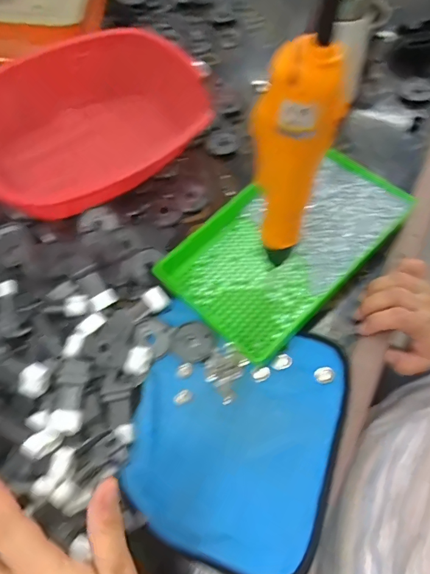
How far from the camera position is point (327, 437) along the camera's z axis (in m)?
0.39

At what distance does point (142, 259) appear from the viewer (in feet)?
1.55

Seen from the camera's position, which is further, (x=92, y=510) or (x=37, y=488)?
(x=37, y=488)

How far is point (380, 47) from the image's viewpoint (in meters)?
0.58

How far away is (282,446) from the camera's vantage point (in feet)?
1.27

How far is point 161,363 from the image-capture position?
421 millimetres

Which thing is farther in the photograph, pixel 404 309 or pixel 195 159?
pixel 195 159

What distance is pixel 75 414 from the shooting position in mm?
379

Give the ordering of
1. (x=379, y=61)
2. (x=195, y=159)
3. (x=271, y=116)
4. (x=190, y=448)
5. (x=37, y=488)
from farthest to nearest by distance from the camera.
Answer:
(x=379, y=61) > (x=195, y=159) > (x=190, y=448) > (x=37, y=488) > (x=271, y=116)

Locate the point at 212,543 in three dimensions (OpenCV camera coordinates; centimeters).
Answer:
(-0.2, 21.1, 35.1)

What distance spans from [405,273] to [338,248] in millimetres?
70

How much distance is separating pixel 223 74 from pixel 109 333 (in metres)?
0.44

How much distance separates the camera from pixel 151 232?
19.29 inches

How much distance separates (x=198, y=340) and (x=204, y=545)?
0.577 ft

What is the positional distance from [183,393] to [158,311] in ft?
0.29

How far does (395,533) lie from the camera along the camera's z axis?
32.2 centimetres

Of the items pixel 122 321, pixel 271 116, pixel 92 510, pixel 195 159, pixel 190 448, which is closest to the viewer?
pixel 271 116

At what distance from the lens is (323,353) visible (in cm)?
41.4

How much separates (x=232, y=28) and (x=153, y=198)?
335 millimetres

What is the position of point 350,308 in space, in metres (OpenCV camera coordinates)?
(0.139, 0.022, 0.440)

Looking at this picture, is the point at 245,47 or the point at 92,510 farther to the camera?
the point at 245,47

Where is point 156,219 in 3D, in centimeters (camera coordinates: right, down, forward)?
(-6.9, -8.0, 50.9)

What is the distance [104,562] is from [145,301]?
0.787 ft
